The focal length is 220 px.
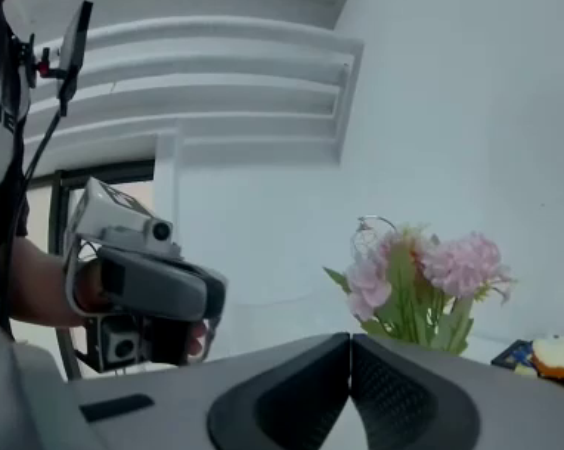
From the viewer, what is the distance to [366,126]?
91.6 cm

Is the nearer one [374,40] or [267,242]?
[374,40]

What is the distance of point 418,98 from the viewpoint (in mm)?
562

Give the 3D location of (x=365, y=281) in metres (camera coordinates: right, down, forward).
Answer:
(0.060, 0.042, 0.154)

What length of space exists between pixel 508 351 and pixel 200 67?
1.536 meters

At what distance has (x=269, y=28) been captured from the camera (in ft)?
2.658

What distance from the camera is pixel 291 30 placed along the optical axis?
2.675ft

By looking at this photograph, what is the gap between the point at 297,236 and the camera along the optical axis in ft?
3.979

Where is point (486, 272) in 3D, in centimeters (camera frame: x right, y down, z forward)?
(14.4, 3.5, 11.4)

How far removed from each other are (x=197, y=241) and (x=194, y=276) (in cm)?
110.3

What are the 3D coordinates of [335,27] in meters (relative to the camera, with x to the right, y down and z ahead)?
(0.269, -1.328, 1.180)

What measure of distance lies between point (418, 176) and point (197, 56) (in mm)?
1131

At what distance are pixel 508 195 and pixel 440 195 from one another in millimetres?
209

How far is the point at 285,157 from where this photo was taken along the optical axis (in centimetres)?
129.0

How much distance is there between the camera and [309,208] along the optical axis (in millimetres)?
1246

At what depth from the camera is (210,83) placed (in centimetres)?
115.9

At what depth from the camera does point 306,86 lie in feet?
3.982

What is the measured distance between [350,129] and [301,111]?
0.410 meters

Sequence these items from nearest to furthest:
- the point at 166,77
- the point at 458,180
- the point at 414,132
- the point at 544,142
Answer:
the point at 544,142 < the point at 458,180 < the point at 414,132 < the point at 166,77

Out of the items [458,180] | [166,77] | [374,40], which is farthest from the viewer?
[166,77]

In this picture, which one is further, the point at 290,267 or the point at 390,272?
the point at 290,267

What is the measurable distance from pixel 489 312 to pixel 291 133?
4.290 feet

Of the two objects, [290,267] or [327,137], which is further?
[327,137]
